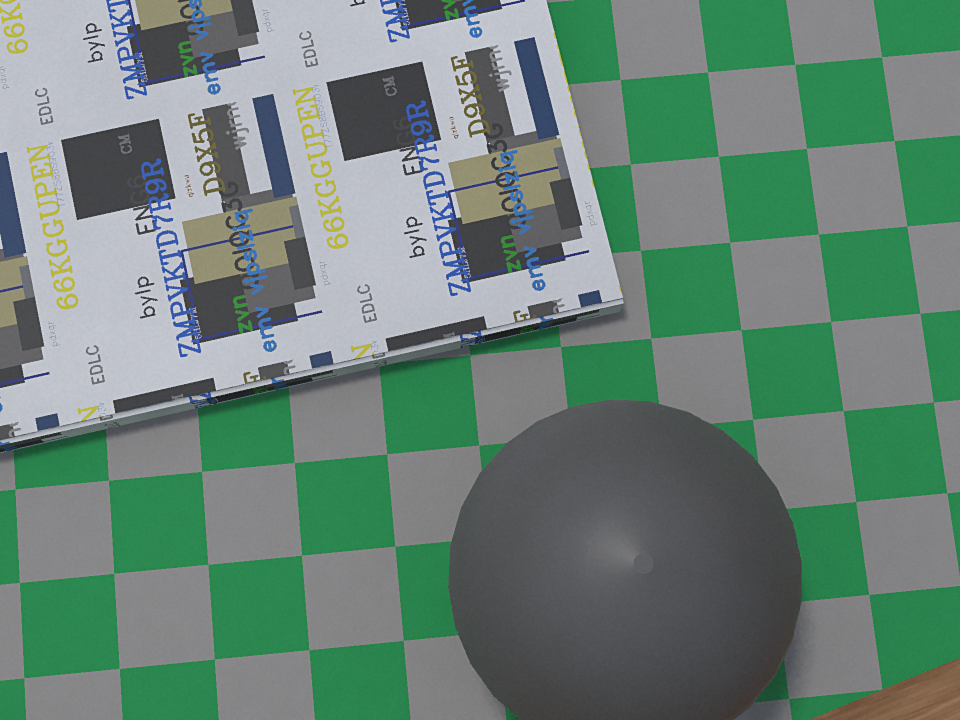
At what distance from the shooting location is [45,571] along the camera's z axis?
35.0 cm

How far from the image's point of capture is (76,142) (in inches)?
14.09

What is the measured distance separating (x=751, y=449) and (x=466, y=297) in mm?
69

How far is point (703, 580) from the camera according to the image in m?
0.287

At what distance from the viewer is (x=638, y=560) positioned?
0.286 m

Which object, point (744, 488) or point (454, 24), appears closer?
point (744, 488)

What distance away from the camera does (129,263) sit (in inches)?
13.90

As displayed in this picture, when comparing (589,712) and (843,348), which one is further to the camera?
(843,348)

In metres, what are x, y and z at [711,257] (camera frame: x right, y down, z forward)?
(0.050, -0.022, 0.365)

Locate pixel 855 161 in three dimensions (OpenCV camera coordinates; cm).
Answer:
(8.3, -4.4, 37.0)

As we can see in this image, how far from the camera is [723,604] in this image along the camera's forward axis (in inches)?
11.37

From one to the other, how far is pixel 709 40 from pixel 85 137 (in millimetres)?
138

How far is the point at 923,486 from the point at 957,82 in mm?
91

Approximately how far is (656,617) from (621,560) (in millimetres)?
11

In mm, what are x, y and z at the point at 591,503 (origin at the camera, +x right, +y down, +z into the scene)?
(19, 25, 291)

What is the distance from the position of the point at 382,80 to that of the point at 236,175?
0.123ft

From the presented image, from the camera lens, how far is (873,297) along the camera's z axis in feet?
1.195

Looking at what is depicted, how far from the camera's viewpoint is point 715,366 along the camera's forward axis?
36.1 cm

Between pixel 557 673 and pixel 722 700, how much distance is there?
0.030 meters

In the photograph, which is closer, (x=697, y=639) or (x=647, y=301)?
(x=697, y=639)

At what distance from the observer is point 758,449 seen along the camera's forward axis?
0.358 metres
